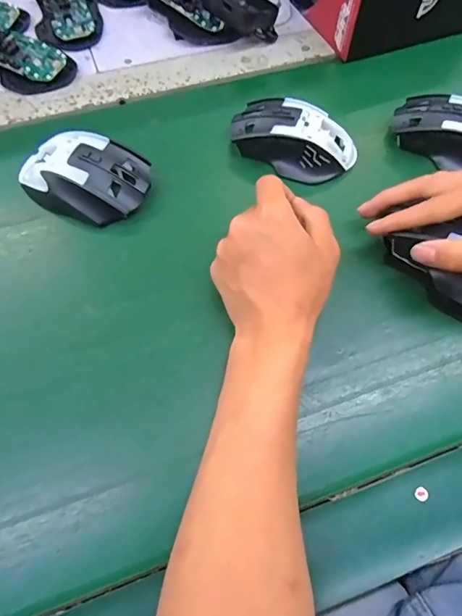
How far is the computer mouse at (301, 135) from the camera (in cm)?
38.6
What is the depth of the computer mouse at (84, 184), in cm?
36.1
